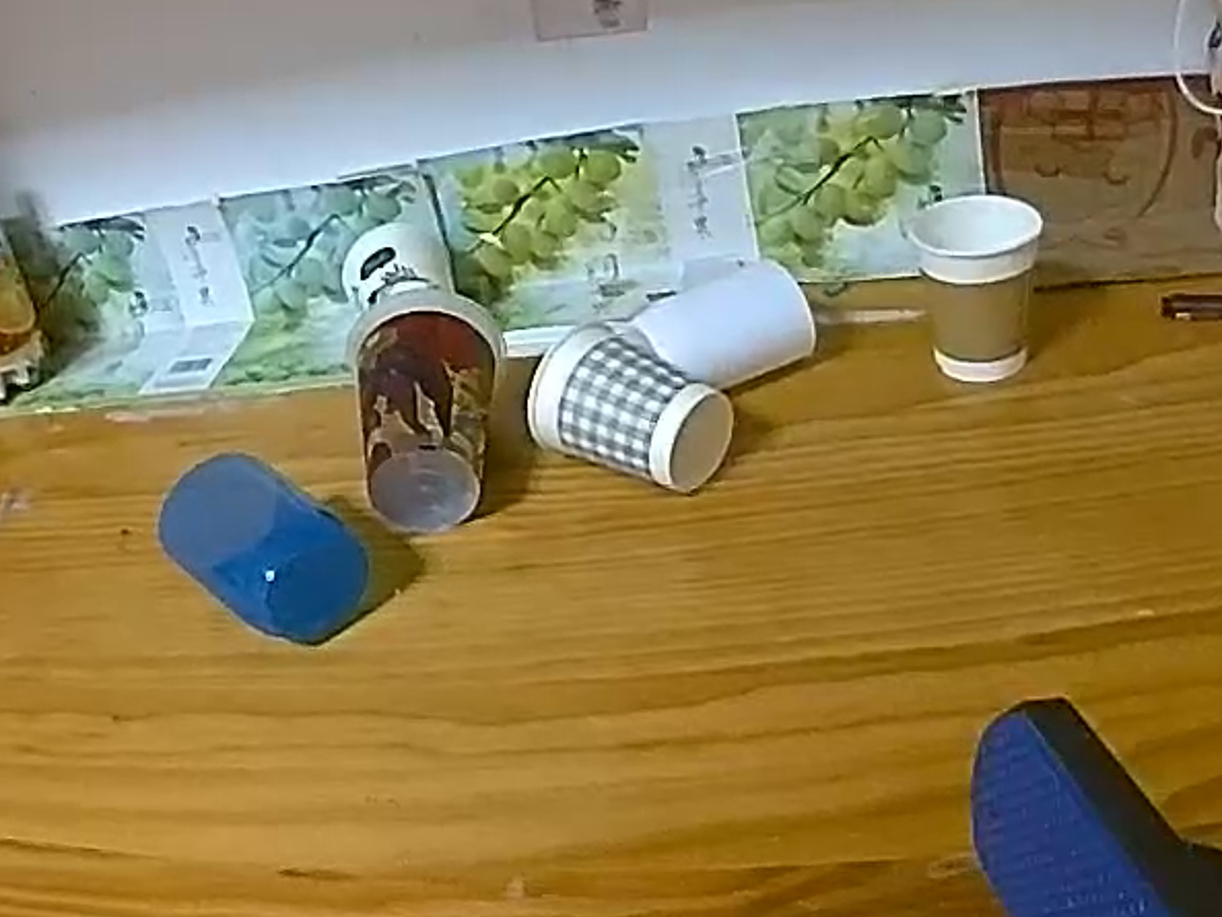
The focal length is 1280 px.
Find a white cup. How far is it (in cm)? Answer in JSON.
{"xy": [734, 324], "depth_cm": 67.3}
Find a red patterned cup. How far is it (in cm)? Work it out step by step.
Pixel: (425, 413)
Endpoints: (357, 408), (489, 408)
Size in the image = 489 - 357 = 132 px
Actual size ~ 6.7 cm
Depth = focal length * actual size / size in the image = 1280 * 6.7 / 132 = 65.0 cm
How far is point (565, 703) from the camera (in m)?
0.51
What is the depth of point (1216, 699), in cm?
41.3
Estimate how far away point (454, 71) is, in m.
0.81
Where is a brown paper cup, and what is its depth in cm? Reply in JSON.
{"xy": [975, 283], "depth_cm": 61.1}
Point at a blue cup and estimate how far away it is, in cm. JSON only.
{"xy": [264, 551], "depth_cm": 57.0}
